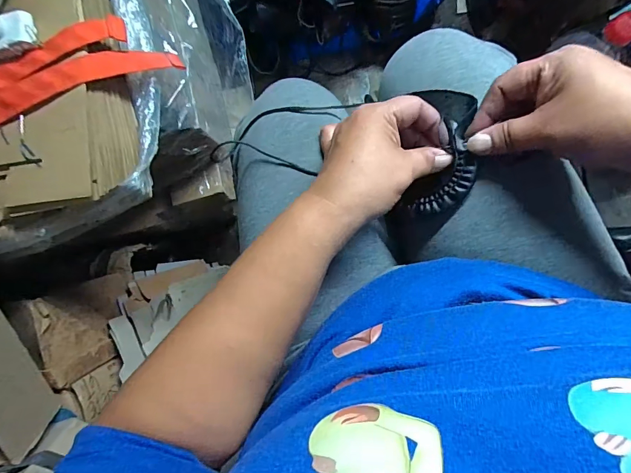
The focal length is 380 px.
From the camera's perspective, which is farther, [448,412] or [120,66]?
[120,66]

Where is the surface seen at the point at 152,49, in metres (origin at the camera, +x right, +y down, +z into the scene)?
(-0.161, -0.185, 0.379)

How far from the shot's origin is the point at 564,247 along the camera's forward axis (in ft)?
0.920

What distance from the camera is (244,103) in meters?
0.548

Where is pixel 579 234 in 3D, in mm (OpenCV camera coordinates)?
(200, -1, 284)

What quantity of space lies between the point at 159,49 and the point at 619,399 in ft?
1.447

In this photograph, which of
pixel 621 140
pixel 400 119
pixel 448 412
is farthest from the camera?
pixel 400 119

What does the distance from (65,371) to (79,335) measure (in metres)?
0.044

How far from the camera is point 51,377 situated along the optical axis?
0.425 m

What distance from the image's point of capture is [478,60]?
310mm

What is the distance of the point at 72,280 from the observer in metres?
0.527

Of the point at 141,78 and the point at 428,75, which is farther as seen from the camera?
the point at 141,78

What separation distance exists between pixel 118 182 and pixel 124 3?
17.7cm

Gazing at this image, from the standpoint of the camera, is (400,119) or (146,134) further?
(146,134)

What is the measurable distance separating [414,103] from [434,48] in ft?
0.268

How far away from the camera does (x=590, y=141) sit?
22.8 cm

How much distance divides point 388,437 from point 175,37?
43.9cm

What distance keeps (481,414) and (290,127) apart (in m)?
0.261

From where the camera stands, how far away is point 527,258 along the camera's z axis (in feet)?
0.944

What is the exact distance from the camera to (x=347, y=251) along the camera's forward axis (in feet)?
1.060

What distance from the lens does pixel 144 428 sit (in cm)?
22.6

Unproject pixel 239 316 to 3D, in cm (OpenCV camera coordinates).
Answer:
(-4.7, 5.0, 23.8)

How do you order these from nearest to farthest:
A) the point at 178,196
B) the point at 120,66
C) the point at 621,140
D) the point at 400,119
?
the point at 621,140, the point at 400,119, the point at 120,66, the point at 178,196
